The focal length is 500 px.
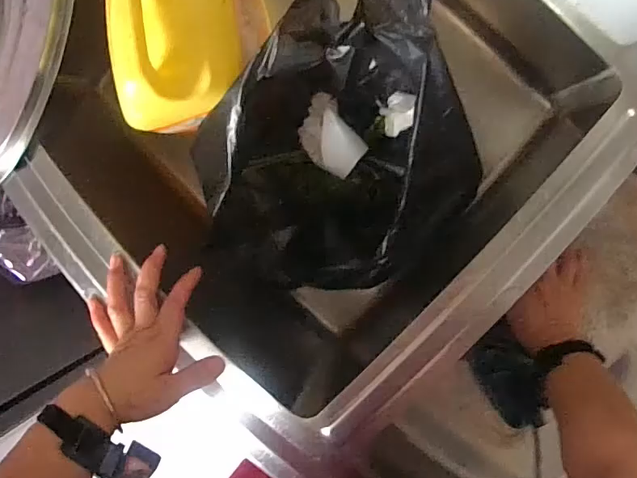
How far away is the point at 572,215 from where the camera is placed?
0.356m

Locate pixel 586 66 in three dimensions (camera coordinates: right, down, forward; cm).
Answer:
(31.0, -20.1, 49.5)

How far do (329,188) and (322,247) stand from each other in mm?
87

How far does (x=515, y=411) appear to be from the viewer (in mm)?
581

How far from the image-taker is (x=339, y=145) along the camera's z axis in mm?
548

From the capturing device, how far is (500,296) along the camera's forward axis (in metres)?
0.376

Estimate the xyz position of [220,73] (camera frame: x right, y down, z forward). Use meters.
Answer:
(-0.090, -0.140, 0.413)

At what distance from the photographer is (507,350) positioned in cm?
55.9

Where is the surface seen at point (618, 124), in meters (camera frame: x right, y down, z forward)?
(0.240, -0.090, 0.342)

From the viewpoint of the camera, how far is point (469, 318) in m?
0.384

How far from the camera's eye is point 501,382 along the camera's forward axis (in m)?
0.581

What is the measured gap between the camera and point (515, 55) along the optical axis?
1.720 ft

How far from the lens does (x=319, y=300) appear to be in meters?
0.653
